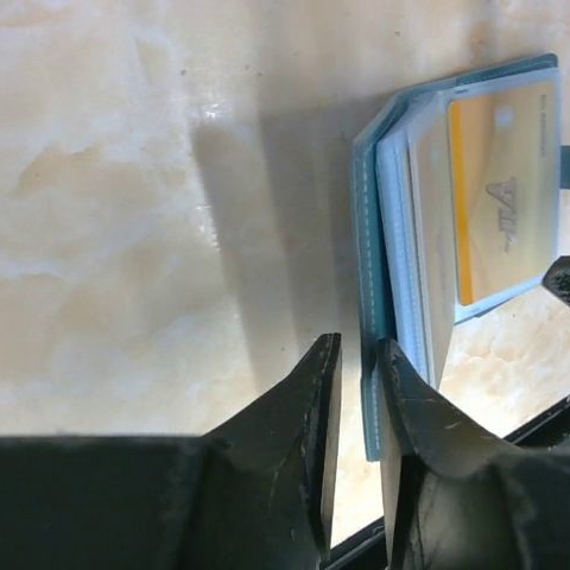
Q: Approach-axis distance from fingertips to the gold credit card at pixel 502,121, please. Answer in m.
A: Around 0.094 meters forward.
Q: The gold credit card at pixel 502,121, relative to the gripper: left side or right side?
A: Hmm, right.
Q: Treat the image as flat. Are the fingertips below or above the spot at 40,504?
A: In the image, the fingertips are above the spot at 40,504.
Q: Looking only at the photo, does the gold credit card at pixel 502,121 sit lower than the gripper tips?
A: No.
